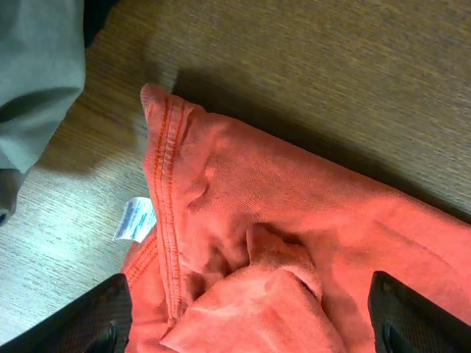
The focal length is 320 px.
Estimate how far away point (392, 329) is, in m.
0.081
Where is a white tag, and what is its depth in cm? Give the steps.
Pixel: (136, 218)
Edge pixels: (130, 241), (146, 197)
Span in the image = √((146 − 130)² + (241 − 197)²) = 47 px
Actual span ≈ 3.1 cm
Depth = focal length × actual span ÷ span in the image = 320 × 3.1 ÷ 47 = 21.1 cm
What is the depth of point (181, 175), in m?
0.162
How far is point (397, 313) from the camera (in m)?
0.077
